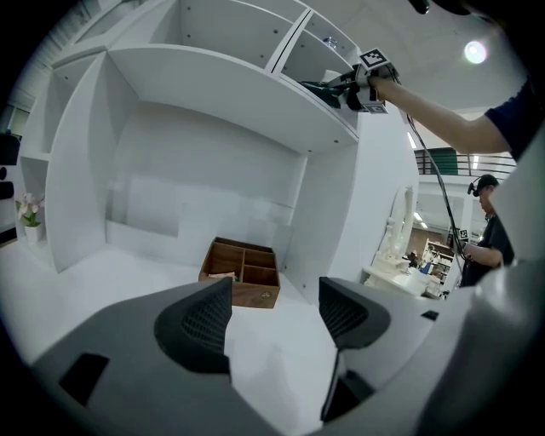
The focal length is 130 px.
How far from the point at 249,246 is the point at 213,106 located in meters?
0.456

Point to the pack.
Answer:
(320, 88)

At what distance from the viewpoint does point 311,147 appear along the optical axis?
0.428 metres

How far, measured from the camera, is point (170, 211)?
0.369 meters

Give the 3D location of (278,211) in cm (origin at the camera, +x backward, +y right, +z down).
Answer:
(-51.9, 2.0, -2.2)

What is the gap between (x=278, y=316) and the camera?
10.77 inches

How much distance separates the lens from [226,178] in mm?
424

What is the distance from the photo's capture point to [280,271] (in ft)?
1.703

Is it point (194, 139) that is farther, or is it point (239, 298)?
point (194, 139)

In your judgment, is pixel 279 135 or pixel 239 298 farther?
pixel 279 135

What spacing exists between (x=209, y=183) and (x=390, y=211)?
1.317 m

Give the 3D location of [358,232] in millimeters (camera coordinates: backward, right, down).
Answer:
(-727, 538, 95)

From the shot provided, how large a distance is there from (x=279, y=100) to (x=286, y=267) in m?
0.544

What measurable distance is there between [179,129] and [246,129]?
0.238 metres

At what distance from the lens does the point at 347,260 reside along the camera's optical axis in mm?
733

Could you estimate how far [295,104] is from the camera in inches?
9.46

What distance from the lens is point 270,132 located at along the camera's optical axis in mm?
398

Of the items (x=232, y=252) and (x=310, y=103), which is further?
(x=232, y=252)
